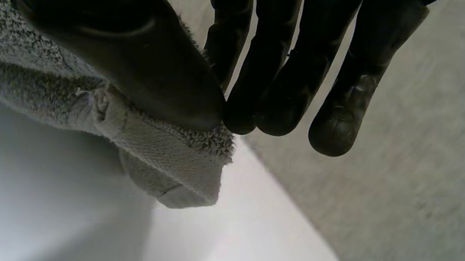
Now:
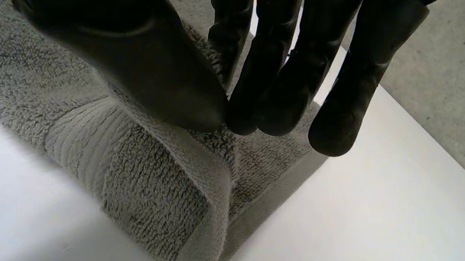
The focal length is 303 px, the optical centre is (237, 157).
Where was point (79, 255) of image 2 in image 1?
out of view
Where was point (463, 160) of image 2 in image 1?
[304, 210]
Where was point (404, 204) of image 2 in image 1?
[235, 253]
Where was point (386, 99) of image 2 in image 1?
[246, 156]
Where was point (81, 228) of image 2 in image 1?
out of view
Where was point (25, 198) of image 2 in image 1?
out of view
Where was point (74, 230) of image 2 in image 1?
out of view
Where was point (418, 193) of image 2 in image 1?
[252, 242]
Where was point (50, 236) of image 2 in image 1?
out of view
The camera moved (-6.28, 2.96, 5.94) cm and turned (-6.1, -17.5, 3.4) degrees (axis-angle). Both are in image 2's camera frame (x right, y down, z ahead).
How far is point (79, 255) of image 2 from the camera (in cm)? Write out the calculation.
Match in image 1: out of view, so can't triangulate
Depth ~ 14.6 cm
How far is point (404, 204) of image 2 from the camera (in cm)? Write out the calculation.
Match in image 1: (235, 253)
Lens distortion: small
With the camera's turn undone = (235, 253) rotated by (6.1, 17.5, -3.4) degrees = (334, 219)
Disparity in x = 334 - 404 = -70 px
Pixels from centre = 334 - 237 = 97 px
Depth = (focal length * move right - pixels from centre * move ahead) / disparity = (303 * (-6.28) - 97 * 5.94) / (-70) = (-1902.84 - 576.18) / (-70) = -2479.02 / (-70) = 35.4 cm
